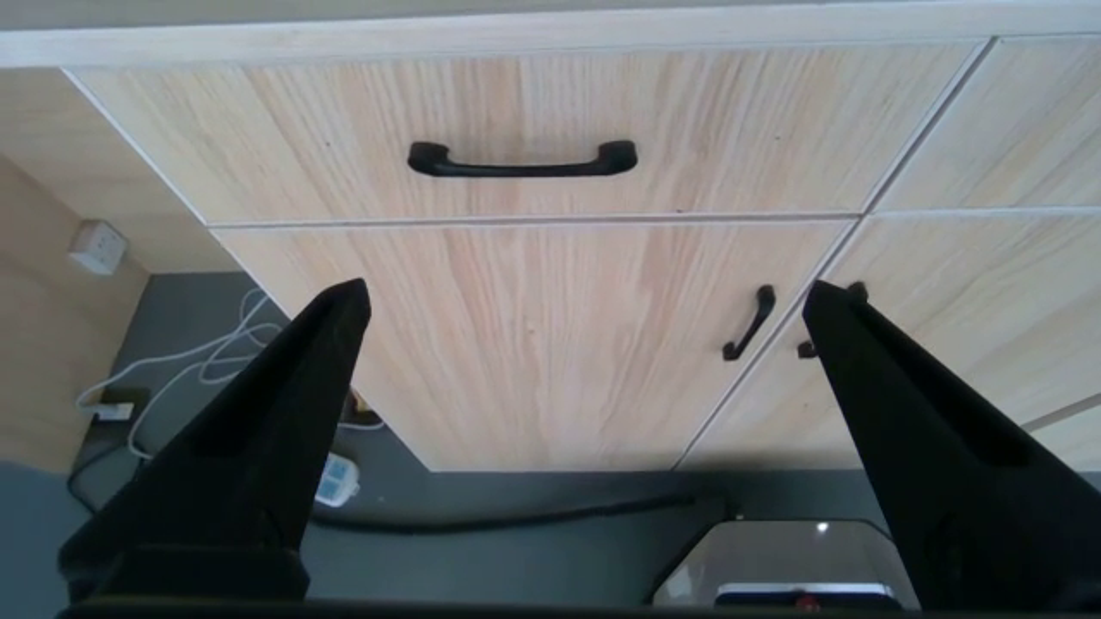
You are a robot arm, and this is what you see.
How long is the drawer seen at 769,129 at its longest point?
approx. 43.1 centimeters

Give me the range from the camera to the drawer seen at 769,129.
approx. 31.5 centimeters

